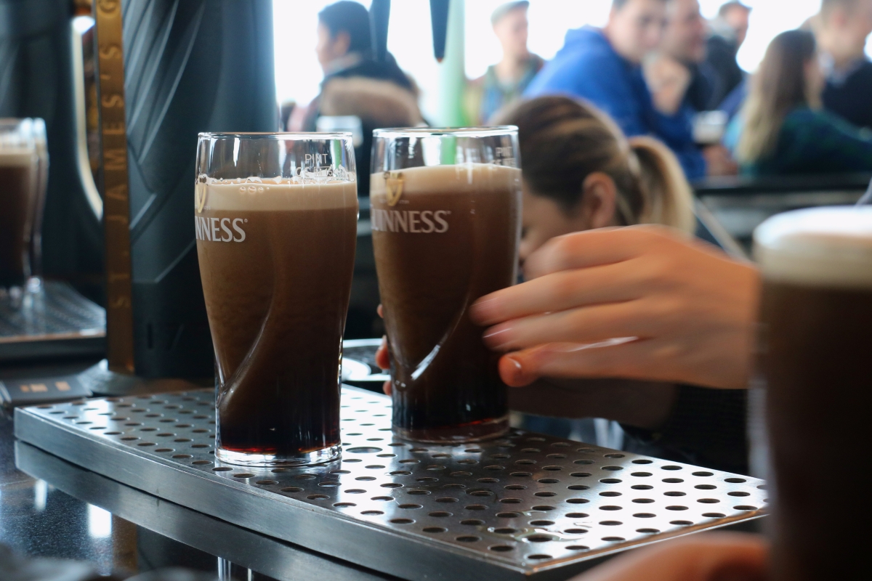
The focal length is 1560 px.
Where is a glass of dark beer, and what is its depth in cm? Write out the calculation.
Position in the image: (275, 287)
Opposite edges: (275, 133), (278, 462)
Apparent size = sqrt((278 - 275)**2 + (462 - 133)**2) = 329 px
True size ~ 16.3 cm
Distance = focal length * true size / apparent size = 1560 * 16.3 / 329 = 77.3 cm
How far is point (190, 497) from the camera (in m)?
0.750
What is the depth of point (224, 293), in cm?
77.2
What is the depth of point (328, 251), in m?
0.772
